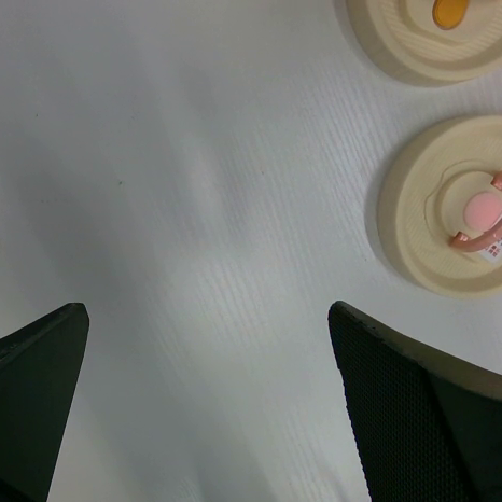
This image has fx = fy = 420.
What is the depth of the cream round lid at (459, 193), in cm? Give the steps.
True span ≈ 11.1 cm
Endpoints: (459, 119), (459, 296)
Span in the image = 296 - 119 = 177 px
Depth = focal length · true span / span in the image = 420 · 11.1 / 177 = 26.3 cm
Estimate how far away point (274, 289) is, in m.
0.27
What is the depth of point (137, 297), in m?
0.27
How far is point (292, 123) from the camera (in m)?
0.25
